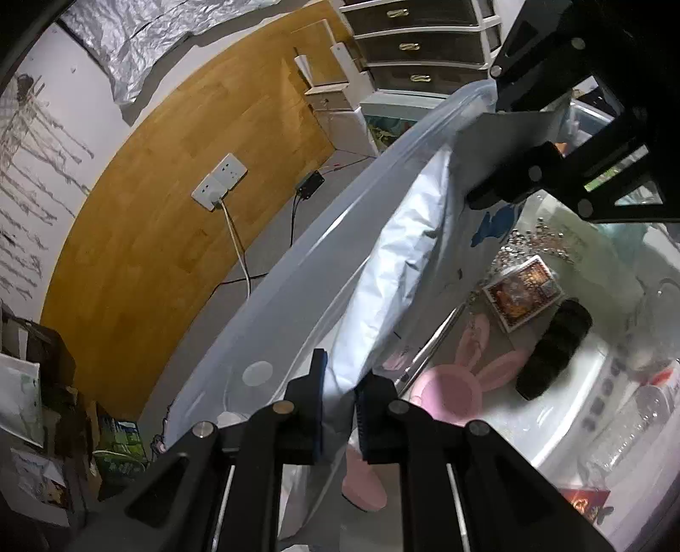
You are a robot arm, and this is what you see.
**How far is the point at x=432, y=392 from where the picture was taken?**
Approx. 23.0 cm

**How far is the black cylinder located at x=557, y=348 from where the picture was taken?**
Approx. 18.0 cm

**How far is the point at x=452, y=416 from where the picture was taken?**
Approx. 21.3 cm

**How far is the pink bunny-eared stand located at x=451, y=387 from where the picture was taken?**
Approx. 22.8 cm

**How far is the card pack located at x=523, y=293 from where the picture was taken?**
Approx. 23.0 cm

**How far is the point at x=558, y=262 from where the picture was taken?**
Approx. 21.6 cm

